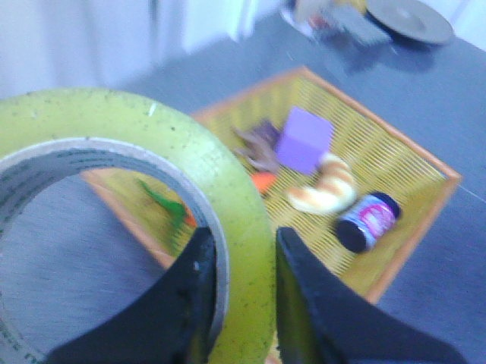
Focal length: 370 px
Question: In the picture, if the purple block at pixel column 306, row 136 slid a little to the right, would the sideways gap between the purple block at pixel column 306, row 136 and the tape at pixel column 59, row 133 widen?
Answer: Yes

Question: If a tool sweeps the tape at pixel column 59, row 133 leftward in the camera image, does the tape at pixel column 59, row 133 get closer to the purple block at pixel column 306, row 136?
Answer: No

